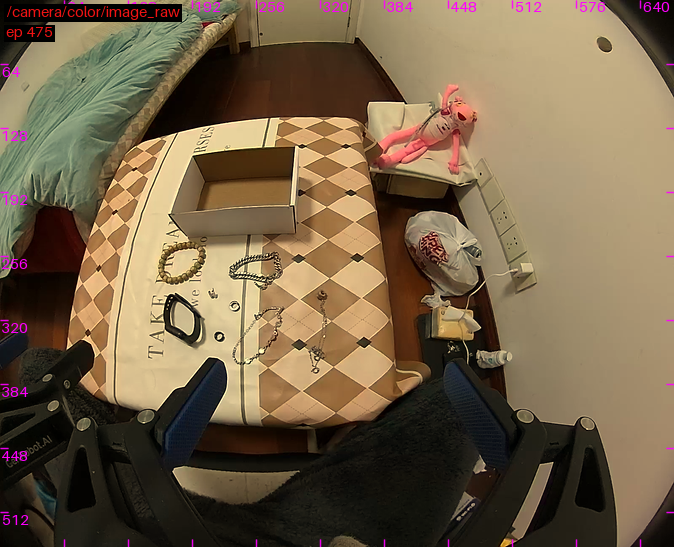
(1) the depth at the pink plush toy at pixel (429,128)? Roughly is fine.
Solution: Around 745 mm.
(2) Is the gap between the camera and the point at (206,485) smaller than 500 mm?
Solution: Yes.
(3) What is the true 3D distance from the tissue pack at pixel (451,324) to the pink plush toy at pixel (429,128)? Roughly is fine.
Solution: Around 663 mm.
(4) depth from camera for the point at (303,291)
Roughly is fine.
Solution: Around 346 mm.
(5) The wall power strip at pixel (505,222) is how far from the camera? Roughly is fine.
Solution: Around 637 mm.
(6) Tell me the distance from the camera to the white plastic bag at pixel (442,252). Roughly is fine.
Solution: Around 684 mm.
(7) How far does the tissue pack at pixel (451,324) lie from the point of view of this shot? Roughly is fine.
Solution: Around 712 mm.
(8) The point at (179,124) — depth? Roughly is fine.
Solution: Around 1057 mm.
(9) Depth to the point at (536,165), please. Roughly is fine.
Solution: Around 464 mm.
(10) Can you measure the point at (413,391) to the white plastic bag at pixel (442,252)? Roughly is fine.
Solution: Around 452 mm.
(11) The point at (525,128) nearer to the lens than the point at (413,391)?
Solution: No.
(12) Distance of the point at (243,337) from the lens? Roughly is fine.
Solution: Around 320 mm.
